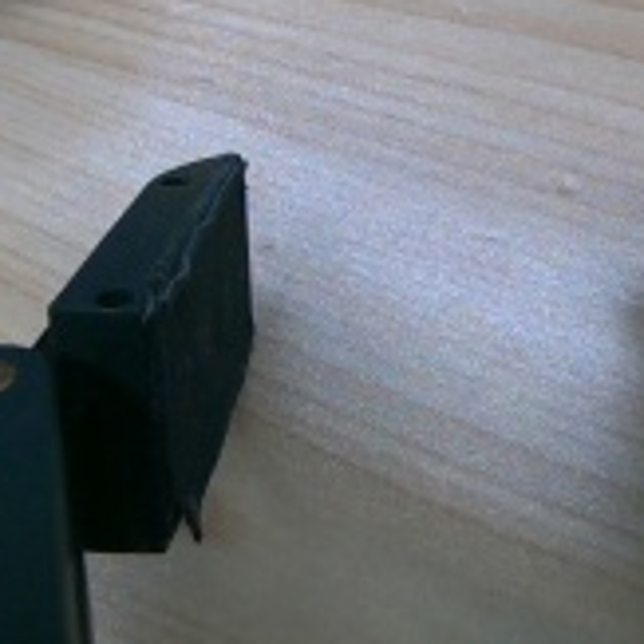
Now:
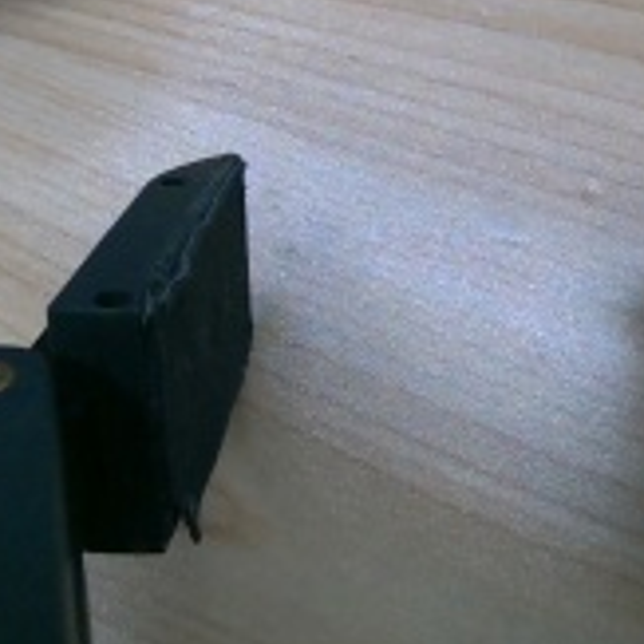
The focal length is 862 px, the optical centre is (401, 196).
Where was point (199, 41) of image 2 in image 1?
[178, 39]
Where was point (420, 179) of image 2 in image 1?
[398, 176]
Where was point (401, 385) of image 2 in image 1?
[378, 380]
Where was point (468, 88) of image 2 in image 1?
[446, 85]
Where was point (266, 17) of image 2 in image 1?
[245, 15]
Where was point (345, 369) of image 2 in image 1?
[322, 365]
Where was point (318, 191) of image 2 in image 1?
[296, 188]
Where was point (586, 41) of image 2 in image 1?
[565, 37]
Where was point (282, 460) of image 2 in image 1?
[259, 456]
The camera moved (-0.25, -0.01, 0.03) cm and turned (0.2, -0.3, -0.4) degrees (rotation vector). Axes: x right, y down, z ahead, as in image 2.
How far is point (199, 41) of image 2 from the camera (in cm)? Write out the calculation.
Match in image 1: (178, 39)
Lens distortion: small
Corrected for the turn = (178, 39) rotated by (-0.2, 0.3, 0.4) degrees = (184, 41)
Parallax in x = 184 - 199 = -15 px
Pixels from centre = 184 - 401 = -217 px
Depth = (focal length * move right - pixels from centre * move ahead) / parallax = (862 * (-0.25) - (-217) * 0.03) / (-15) = (-215.5 - (-6.51)) / (-15) = -208.99 / (-15) = 13.9 cm
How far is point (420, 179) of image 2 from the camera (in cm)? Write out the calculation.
Match in image 1: (398, 176)
Lens distortion: small
Corrected for the turn = (398, 176) rotated by (-0.2, 0.3, 0.4) degrees = (403, 179)
Parallax in x = 403 - 420 = -17 px
Pixels from centre = 403 - 401 = 2 px
Depth = (focal length * move right - pixels from centre * move ahead) / parallax = (862 * (-0.25) - 2 * 0.03) / (-17) = (-215.5 - 0.06) / (-17) = -215.56 / (-17) = 12.7 cm
